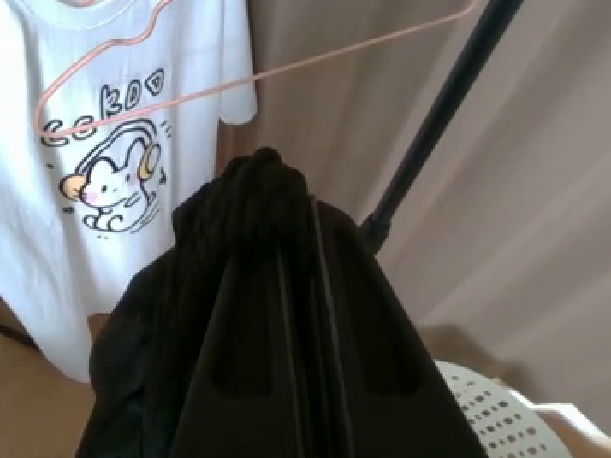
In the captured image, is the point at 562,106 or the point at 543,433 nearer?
the point at 562,106

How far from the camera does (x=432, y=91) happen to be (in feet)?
2.513

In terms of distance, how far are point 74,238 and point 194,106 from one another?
25.6 cm

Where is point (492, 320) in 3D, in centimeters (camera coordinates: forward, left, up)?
(123.5, -39.9, -19.8)

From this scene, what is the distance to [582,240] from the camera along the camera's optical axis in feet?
3.115

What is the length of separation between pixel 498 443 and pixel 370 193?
0.680 metres

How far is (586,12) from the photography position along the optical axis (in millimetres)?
672

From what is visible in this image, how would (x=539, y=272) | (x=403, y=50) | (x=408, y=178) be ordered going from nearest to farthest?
1. (x=408, y=178)
2. (x=403, y=50)
3. (x=539, y=272)

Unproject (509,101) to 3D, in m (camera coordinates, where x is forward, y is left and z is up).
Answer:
(0.796, -0.277, 0.174)

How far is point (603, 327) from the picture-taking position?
111.8 centimetres

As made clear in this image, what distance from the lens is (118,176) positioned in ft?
2.367

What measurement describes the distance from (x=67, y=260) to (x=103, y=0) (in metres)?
0.366

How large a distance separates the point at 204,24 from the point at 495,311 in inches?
33.46

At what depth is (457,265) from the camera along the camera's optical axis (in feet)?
3.663

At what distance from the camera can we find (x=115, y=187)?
731 mm

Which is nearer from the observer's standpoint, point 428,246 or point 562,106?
point 562,106

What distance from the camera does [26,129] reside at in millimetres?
548

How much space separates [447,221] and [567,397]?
686 mm

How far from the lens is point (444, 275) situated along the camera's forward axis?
1.160 m

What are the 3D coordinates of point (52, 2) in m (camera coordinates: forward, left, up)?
(0.491, 0.229, 0.206)

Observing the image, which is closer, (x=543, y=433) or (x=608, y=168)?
(x=608, y=168)

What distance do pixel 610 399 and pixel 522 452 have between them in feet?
0.955

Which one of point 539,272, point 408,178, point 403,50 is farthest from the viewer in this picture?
point 539,272
